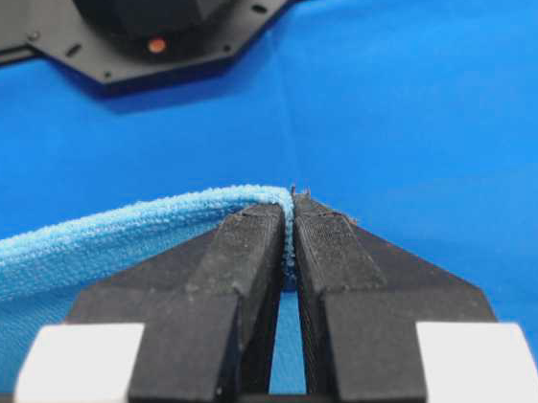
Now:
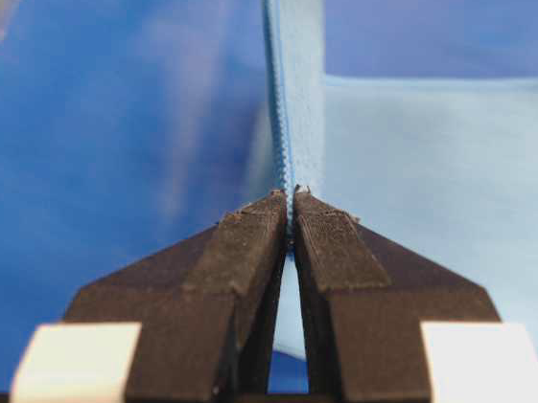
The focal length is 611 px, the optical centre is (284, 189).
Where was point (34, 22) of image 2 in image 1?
out of view
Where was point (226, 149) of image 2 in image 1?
out of view
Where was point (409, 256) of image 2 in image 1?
on the gripper
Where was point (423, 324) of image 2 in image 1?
on the gripper
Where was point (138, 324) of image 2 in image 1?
on the gripper
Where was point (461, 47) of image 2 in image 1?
out of view
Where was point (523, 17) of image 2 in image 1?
out of view
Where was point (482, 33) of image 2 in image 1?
out of view
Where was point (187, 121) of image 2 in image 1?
out of view
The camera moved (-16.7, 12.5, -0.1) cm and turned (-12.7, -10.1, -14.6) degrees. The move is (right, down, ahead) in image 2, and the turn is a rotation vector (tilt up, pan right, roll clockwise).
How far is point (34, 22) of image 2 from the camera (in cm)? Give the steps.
Same point in image 1: out of view, so can't triangulate
Depth ≈ 32.5 cm
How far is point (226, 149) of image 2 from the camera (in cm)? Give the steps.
Same point in image 1: out of view, so can't triangulate
Depth ≈ 27.4 cm
